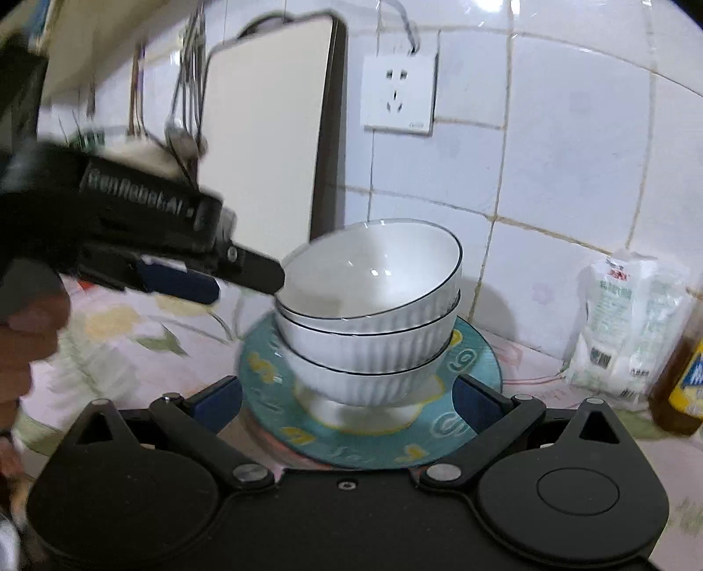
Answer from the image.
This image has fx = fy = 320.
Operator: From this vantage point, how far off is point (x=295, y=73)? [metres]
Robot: 0.33 metres or so.
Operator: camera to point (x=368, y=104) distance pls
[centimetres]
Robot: Looks like 33 centimetres.
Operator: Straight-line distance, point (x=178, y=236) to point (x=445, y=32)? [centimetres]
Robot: Somewhere around 34 centimetres.
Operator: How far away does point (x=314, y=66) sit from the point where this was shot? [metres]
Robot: That's 0.32 metres.
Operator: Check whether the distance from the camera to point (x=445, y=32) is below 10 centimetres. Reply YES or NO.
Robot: NO
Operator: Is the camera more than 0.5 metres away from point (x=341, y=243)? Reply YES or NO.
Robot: NO
